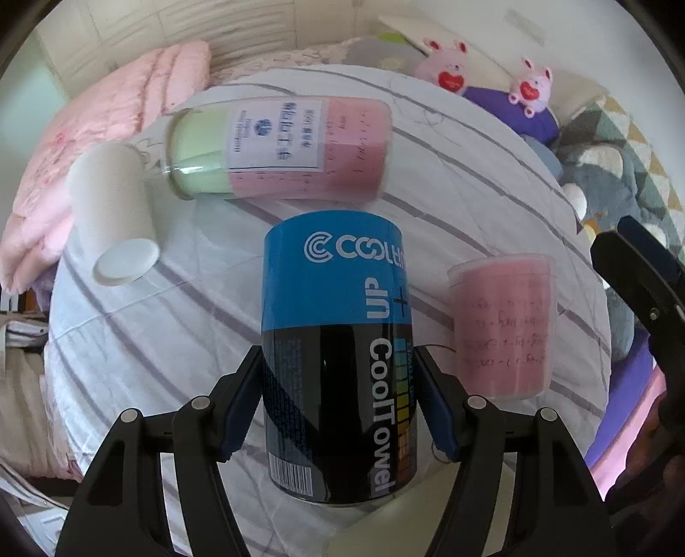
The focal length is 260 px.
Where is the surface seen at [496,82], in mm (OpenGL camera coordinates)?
(496, 616, -526)

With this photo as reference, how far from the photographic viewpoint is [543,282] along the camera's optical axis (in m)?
0.100

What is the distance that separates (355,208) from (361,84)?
164mm

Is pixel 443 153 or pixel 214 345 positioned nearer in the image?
pixel 214 345

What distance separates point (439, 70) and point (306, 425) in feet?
1.866

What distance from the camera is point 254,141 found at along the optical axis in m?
0.119

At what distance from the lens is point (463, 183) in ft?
0.596

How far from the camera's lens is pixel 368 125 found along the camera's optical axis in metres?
0.117

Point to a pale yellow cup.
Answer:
(411, 523)

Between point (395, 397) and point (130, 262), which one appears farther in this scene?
point (130, 262)

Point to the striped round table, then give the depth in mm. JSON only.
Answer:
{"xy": [471, 180], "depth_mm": 183}

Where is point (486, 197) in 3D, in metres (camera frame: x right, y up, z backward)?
(0.120, 0.067, -0.179)

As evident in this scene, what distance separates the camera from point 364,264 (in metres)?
0.090

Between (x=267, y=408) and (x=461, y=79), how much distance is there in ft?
1.921

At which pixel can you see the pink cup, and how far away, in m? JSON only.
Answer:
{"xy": [505, 326], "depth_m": 0.100}

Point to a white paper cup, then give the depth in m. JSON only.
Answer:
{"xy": [116, 214], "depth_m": 0.113}

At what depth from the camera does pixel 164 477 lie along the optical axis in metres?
0.109

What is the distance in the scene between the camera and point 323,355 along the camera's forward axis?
0.081 metres

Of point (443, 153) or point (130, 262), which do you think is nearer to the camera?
point (130, 262)

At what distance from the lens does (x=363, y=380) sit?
79mm
